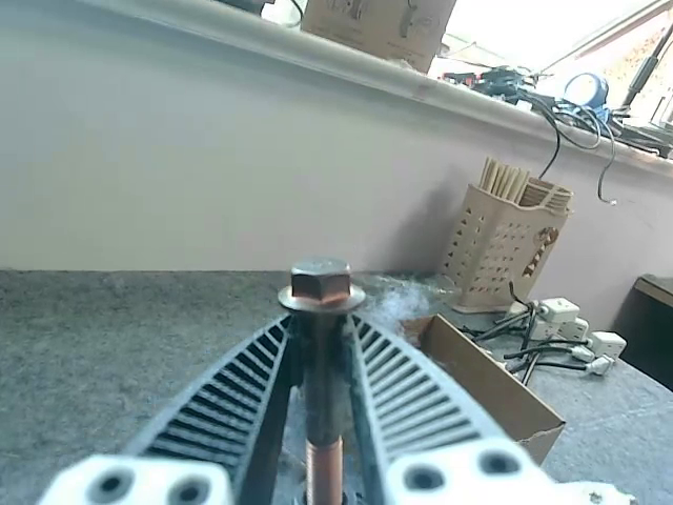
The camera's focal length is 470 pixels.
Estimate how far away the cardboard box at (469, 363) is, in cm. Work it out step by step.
True size ≈ 15.7 cm
Edge pixels: (423, 319), (552, 443)
Apparent size = √((552 - 423)² + (443 - 319)²) = 179 px
Depth = focal length · true size / apparent size = 470 · 15.7 / 179 = 41.2 cm
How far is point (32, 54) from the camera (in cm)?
36.3
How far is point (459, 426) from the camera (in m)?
0.090
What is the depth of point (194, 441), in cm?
9.1
